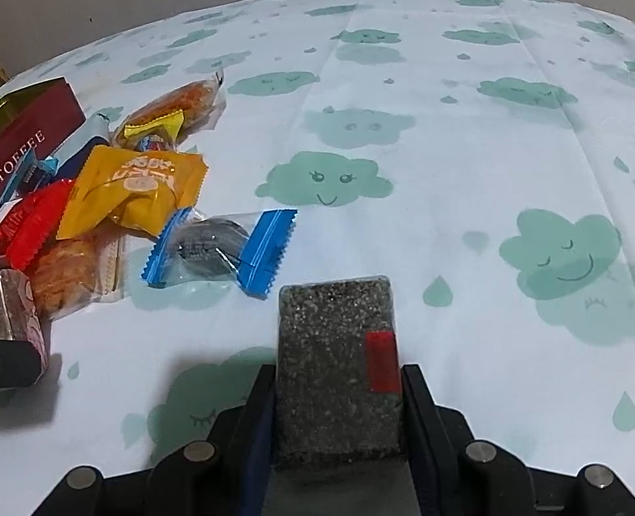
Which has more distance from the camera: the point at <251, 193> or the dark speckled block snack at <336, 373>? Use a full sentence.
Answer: From the camera's viewpoint, the farther of the dark speckled block snack at <336, 373> and the point at <251, 193> is the point at <251, 193>.
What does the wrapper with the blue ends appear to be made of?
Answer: Clear and blue plastic film
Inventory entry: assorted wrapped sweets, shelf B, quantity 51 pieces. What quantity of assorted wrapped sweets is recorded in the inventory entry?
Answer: The recorded quantity is 51 pieces.
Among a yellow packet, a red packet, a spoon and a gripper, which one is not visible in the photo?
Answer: Spoon
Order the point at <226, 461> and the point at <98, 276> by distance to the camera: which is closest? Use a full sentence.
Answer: Between the point at <226, 461> and the point at <98, 276>, the lens is nearest to the point at <226, 461>.
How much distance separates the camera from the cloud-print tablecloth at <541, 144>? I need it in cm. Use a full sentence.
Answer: Measured from the camera, the cloud-print tablecloth at <541, 144> is 19.8 cm away.
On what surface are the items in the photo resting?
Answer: The items are resting on a white cloth printed with green clouds and raindrops.
